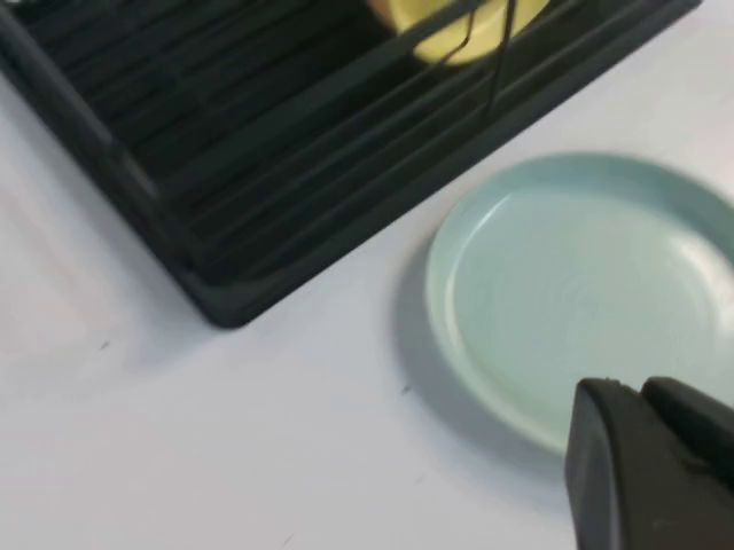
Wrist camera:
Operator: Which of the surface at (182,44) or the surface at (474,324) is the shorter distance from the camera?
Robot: The surface at (474,324).
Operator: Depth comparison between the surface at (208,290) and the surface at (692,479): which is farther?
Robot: The surface at (208,290).
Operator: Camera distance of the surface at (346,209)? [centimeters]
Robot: 40.0 cm.
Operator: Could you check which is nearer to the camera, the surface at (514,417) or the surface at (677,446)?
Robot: The surface at (677,446).
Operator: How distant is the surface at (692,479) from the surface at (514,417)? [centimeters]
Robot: 26.3 cm.
